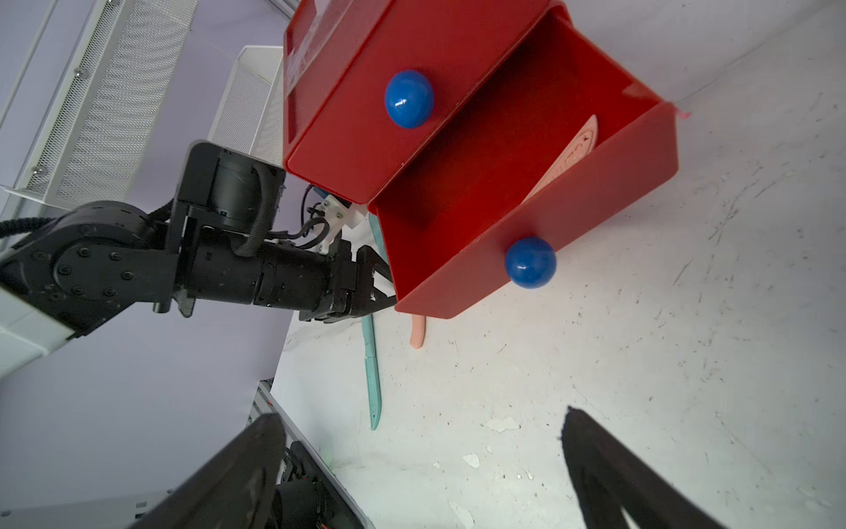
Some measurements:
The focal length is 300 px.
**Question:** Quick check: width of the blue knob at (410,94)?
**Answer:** Probably around 3.0 cm.

